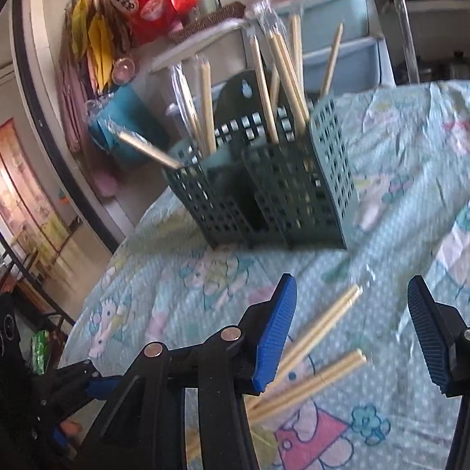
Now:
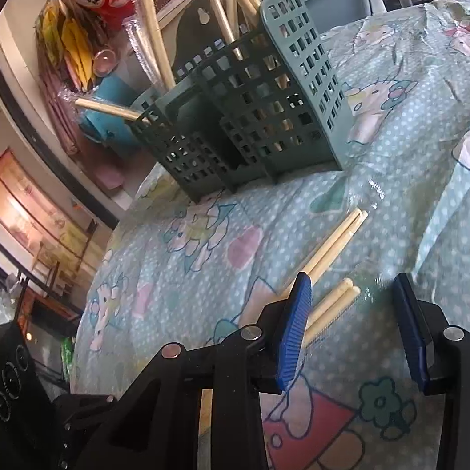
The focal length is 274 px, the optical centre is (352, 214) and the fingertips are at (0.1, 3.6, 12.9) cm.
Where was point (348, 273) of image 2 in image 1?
[348, 332]
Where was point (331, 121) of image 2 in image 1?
[343, 211]
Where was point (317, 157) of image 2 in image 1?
[328, 236]
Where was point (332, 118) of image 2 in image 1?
[345, 208]
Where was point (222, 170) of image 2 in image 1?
[245, 229]
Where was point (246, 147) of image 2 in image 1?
[271, 218]
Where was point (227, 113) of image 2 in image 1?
[263, 191]
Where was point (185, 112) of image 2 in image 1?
[223, 177]
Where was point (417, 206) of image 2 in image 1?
[401, 289]
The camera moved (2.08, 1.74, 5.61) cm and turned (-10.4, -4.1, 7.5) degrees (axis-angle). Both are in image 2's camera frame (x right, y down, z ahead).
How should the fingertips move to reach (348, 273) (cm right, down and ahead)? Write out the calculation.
Same point in image 1: (348, 332)
Lens distortion: small
Without the rotation = (348, 332) rotated by (10.4, 4.1, -7.5) degrees = (379, 275)
Disparity in x = 379 - 348 = 31 px
Pixels from centre = 379 - 352 = 27 px
Depth = (focal length * move right - pixels from centre * move ahead) / disparity = (274 * 2.08 - 27 * 5.61) / 31 = (569.92 - 151.47) / 31 = 418.45 / 31 = 13.5 cm
Right of the camera = (x - centre x) * depth / focal length = (348 - 352) * 13.5 / 274 = -0.2 cm
Down from the camera = (y - centre y) * depth / focal length = (273 - 214) * 13.5 / 274 = 2.9 cm
From the fingertips = (right, down, depth) - fingertips = (-0.2, 2.9, 13.5) - (0.1, 3.6, 12.9) = (-0.3, -0.7, 0.6) cm
Between the fingers? maybe
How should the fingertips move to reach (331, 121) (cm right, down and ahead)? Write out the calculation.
Same point in image 1: (343, 211)
Lens distortion: too large to triangulate
Estimated depth: about 17.7 cm
Right of the camera: about -1.4 cm
Down from the camera: about -6.3 cm
From the fingertips = (right, down, depth) - fingertips = (-1.4, -6.3, 17.7) - (0.1, 3.6, 12.9) = (-1.5, -9.9, 4.8) cm
Between the fingers? no
